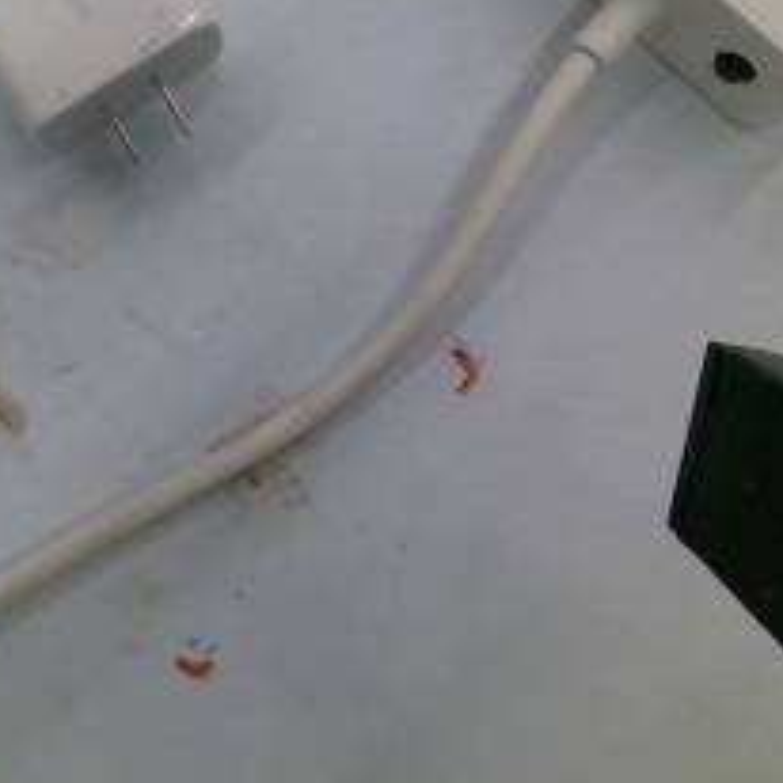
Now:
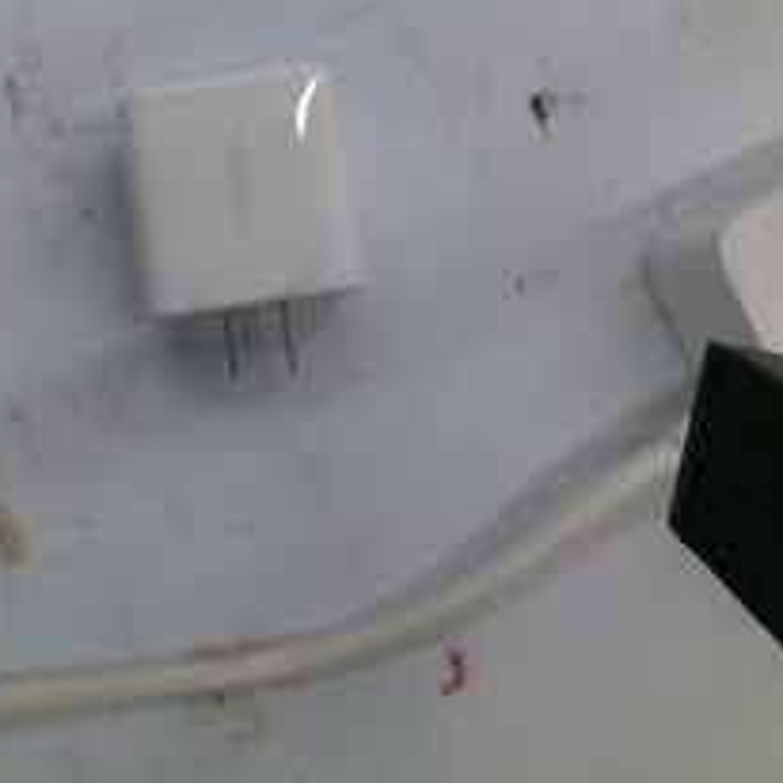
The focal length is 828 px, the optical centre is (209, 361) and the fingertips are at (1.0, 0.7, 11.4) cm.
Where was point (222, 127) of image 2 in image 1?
out of view
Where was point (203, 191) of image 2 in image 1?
out of view
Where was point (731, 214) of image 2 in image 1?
out of view
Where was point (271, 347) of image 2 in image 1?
[172, 136]
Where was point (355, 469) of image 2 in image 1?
[294, 215]
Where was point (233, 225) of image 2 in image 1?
[70, 14]
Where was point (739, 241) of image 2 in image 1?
out of view
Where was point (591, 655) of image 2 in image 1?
[588, 300]
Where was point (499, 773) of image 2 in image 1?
[544, 445]
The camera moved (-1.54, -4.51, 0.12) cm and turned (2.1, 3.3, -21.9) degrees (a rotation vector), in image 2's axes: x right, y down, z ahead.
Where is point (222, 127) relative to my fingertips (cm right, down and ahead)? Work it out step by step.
Same point in image 1: out of view, so can't triangulate
Depth ≈ 17.0 cm
Right of the camera = (x − centre x) × depth ÷ focal length = (222 − 209) × 17.0 ÷ 828 = 0.3 cm
Down from the camera = (y − centre y) × depth ÷ focal length = (127 − 361) × 17.0 ÷ 828 = -4.8 cm
Offset = (right, down, depth) − fingertips = (0.3, -4.8, 17.0) − (1.0, 0.7, 11.4) = (-0.7, -5.5, 5.6) cm
If I closed now, would that point be between the fingertips? no
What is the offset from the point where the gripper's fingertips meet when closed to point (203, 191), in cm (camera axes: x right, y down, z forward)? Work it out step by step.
Same point in image 1: out of view, so can't triangulate
Depth ≈ 17.0 cm
Right of the camera = (x − centre x) × depth ÷ focal length = (203 − 209) × 17.0 ÷ 828 = -0.1 cm
Down from the camera = (y − centre y) × depth ÷ focal length = (191 − 361) × 17.0 ÷ 828 = -3.5 cm
Offset = (right, down, depth) − fingertips = (-0.1, -3.5, 17.0) − (1.0, 0.7, 11.4) = (-1.1, -4.2, 5.6) cm
If I closed now, would that point be between the fingertips? no
